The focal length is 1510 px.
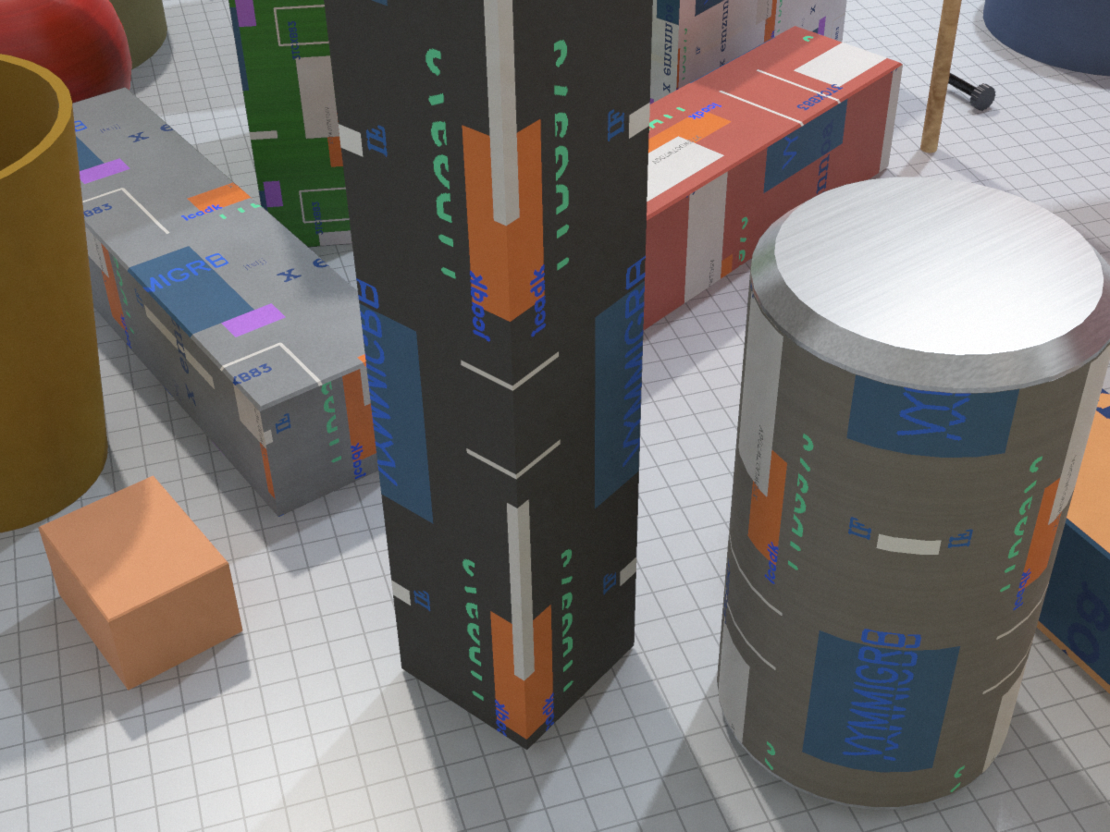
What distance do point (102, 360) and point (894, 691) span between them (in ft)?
0.88

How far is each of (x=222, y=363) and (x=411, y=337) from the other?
0.395 ft

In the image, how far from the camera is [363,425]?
40.1 cm

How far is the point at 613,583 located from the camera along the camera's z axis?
1.113 ft

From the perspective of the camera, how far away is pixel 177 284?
16.51 inches

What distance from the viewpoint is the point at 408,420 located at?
0.986 ft

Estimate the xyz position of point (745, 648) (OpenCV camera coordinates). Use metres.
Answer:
(0.040, 0.049, 0.317)

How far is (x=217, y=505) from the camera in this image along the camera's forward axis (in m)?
0.40

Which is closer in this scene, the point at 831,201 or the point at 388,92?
the point at 388,92

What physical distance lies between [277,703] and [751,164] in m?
0.22

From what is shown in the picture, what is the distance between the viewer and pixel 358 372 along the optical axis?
0.39 m

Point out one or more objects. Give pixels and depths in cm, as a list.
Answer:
- box [224, 306]: 41.1 cm
- block [141, 581]: 34.8 cm

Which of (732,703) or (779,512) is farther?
(732,703)

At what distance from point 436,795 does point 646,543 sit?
9.3 cm

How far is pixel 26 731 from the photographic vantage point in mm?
345

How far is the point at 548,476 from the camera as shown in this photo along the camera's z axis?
296mm

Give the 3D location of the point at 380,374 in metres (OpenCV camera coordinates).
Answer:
(-0.035, -0.008, 0.299)

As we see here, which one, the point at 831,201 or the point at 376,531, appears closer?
the point at 831,201
